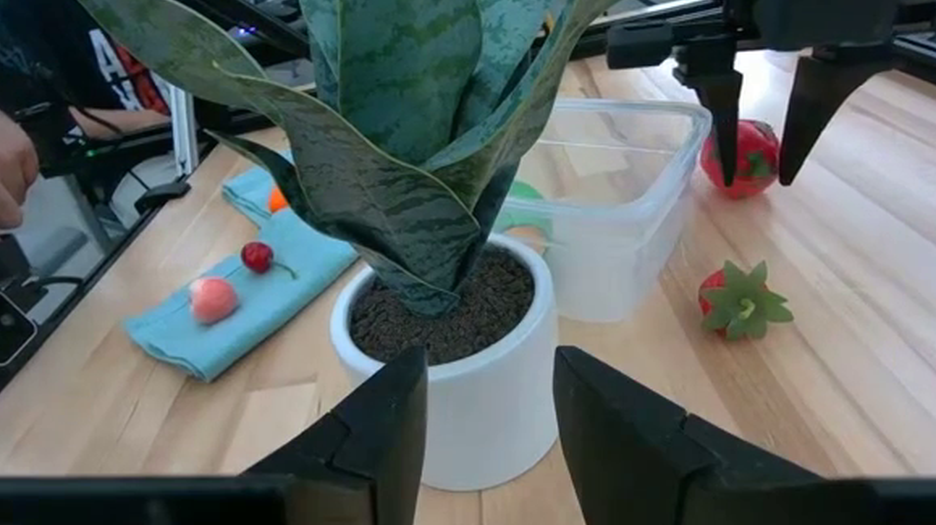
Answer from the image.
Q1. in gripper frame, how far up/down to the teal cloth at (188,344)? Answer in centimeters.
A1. down 10.8 centimeters

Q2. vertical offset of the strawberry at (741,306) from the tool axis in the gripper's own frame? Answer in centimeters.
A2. down 4.7 centimeters

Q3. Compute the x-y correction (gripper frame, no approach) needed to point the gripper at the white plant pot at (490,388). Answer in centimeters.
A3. right 0.5 centimeters / down 5.0 centimeters

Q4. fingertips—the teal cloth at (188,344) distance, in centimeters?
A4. about 29.9 centimeters

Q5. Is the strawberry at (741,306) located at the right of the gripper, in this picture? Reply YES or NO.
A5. YES

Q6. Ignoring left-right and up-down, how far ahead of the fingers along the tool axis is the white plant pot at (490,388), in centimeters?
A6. about 6.9 centimeters

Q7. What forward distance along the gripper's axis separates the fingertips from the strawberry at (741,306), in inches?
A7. about 5.4 inches

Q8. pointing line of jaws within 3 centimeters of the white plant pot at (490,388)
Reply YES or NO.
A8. NO

